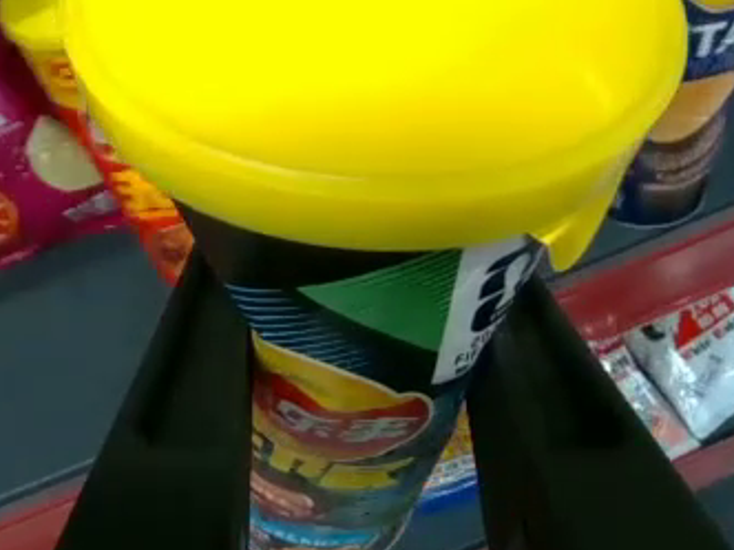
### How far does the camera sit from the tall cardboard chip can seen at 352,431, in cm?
The camera is 9.9 centimeters from the tall cardboard chip can seen at 352,431.

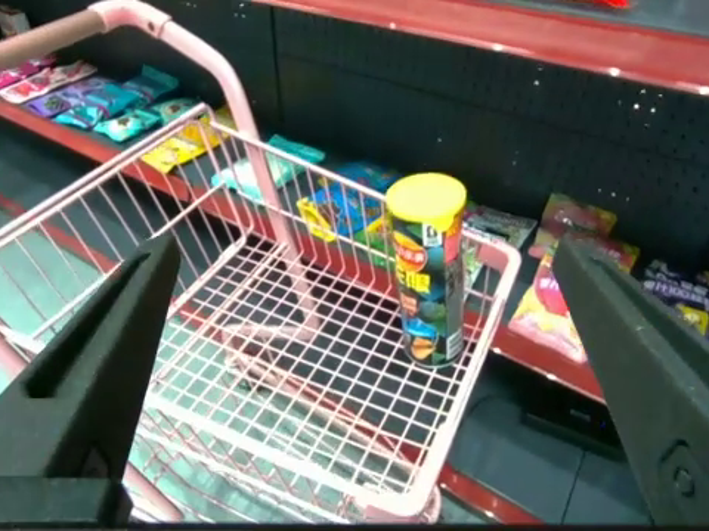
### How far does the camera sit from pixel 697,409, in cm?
The camera is 7.9 centimeters from pixel 697,409.

